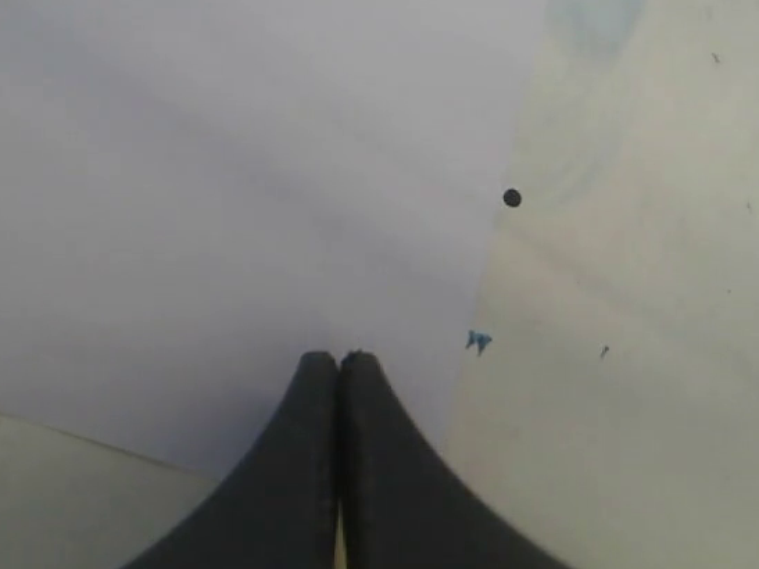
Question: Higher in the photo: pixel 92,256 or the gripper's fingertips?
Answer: pixel 92,256

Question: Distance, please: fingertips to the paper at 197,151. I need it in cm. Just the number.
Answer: 5.4

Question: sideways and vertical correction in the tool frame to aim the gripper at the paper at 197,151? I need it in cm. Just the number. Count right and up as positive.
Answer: -2.7, 3.8

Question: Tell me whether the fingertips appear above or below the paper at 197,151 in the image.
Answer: below

